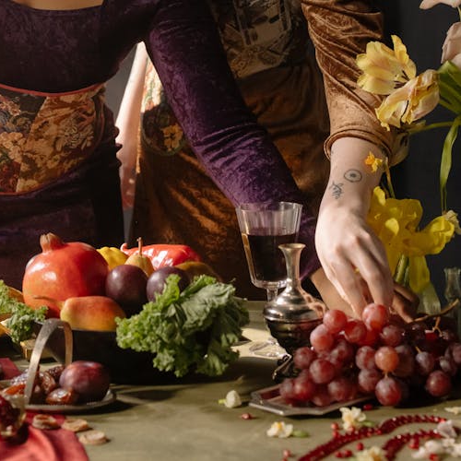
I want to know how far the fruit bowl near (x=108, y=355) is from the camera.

Somewhere near 63.8 in.

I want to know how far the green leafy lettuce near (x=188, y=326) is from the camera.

Somewhere near 61.8 in.

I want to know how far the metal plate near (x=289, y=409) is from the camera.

Somewhere near 59.2 in.

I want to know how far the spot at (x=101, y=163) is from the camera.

Somewhere near 93.2 in.

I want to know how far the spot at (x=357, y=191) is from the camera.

Somewhere near 69.6 in.

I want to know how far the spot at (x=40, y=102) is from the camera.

Somewhere near 85.5 in.

